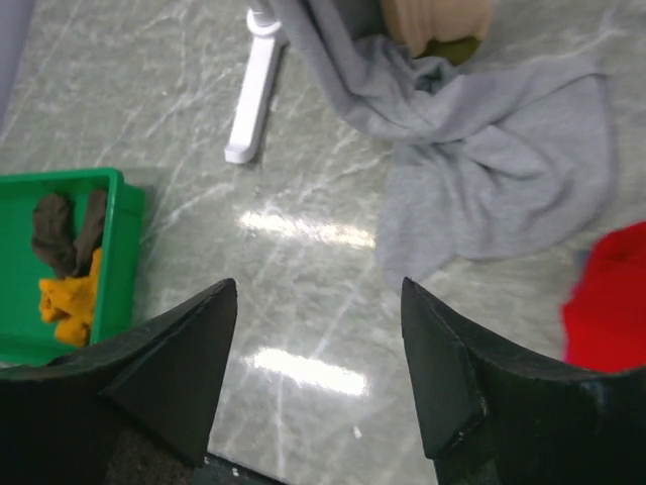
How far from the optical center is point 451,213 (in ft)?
1.293

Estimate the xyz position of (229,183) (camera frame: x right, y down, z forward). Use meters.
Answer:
(-0.126, -0.071, 0.497)

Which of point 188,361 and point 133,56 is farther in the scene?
point 133,56

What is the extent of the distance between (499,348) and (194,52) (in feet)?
1.928

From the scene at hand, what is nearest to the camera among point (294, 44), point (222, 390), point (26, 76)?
point (294, 44)

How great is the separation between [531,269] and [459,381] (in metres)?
0.338

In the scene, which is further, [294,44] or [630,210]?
[630,210]

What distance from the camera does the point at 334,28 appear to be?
307 millimetres

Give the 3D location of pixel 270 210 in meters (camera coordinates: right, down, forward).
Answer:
(-0.072, -0.035, 0.473)

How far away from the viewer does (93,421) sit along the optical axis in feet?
0.202

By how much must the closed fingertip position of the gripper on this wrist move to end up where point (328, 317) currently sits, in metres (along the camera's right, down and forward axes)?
(0.003, 0.065, 0.282)

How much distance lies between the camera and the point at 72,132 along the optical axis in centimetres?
60.2

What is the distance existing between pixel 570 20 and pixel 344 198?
0.290 meters

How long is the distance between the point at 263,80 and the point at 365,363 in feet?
1.141

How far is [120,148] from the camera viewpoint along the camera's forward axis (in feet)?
1.854

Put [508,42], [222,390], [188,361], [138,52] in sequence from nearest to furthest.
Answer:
1. [188,361]
2. [508,42]
3. [222,390]
4. [138,52]

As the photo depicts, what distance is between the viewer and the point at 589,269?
32.4 centimetres

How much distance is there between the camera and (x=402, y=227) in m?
0.409

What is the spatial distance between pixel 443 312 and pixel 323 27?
0.269 metres

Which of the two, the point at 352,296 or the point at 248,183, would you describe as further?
the point at 248,183

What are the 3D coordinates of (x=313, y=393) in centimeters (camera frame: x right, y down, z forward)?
(-1.8, 16.4, 42.4)

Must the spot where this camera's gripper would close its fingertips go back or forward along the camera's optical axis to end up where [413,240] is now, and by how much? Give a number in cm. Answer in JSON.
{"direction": "forward", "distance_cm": 25.5}

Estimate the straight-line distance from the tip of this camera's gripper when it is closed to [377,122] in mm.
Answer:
256

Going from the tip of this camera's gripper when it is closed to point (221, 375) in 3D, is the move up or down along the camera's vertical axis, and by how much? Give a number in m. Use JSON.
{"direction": "down", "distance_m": 0.026}

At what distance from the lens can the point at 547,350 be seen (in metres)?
0.360

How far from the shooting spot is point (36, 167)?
0.616m

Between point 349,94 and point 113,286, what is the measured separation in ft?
1.173
